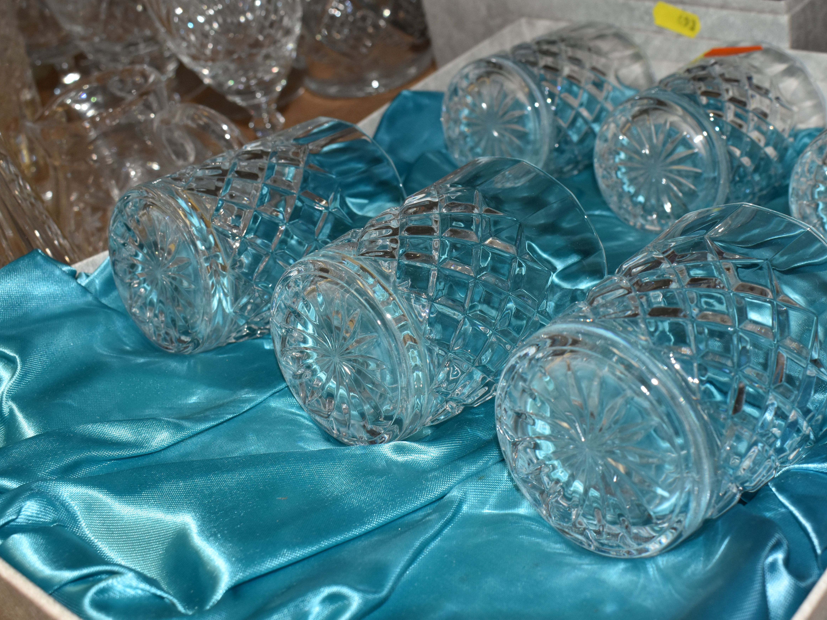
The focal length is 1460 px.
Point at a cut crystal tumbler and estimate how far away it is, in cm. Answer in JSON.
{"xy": [686, 379], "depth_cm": 37.0}
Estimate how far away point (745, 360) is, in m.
0.390
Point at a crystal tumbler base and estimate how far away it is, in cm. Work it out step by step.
Position in the image: (605, 441)
Edge pixels: (527, 345), (684, 536)
Span in the image = √((684 - 527)² + (536 - 345)²) = 247 px
True span ≈ 6.4 cm
Distance from the camera = focal length · true span / span in the image = 1460 · 6.4 / 247 = 37.8 cm
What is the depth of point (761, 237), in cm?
40.9
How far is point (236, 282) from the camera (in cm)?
48.4
